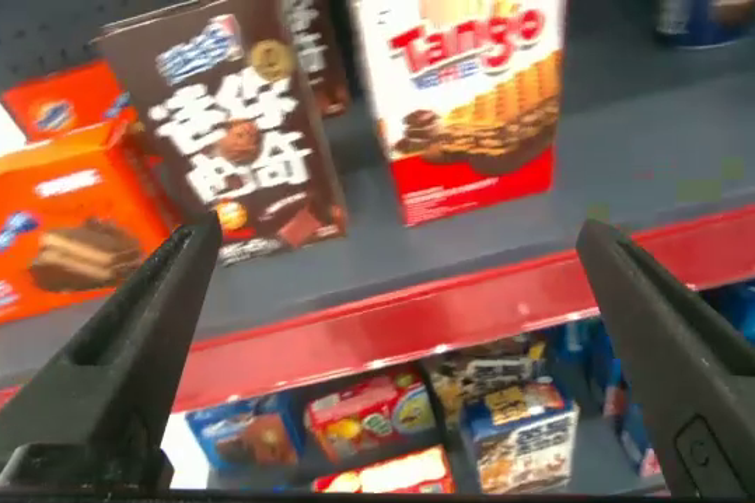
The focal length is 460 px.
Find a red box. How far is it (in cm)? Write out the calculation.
Pixel: (377, 412)
Edges: (312, 433), (426, 393)
Size in pixels = √((426 − 312)² + (433 − 393)²) = 121 px
True size ≈ 15.3 cm
Distance from the camera = focal length × true size / size in pixels = 460 × 15.3 / 121 = 58.2 cm
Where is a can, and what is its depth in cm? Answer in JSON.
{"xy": [701, 23], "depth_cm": 38.2}
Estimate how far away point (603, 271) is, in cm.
10.8
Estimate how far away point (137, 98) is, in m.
0.23
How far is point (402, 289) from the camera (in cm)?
26.7
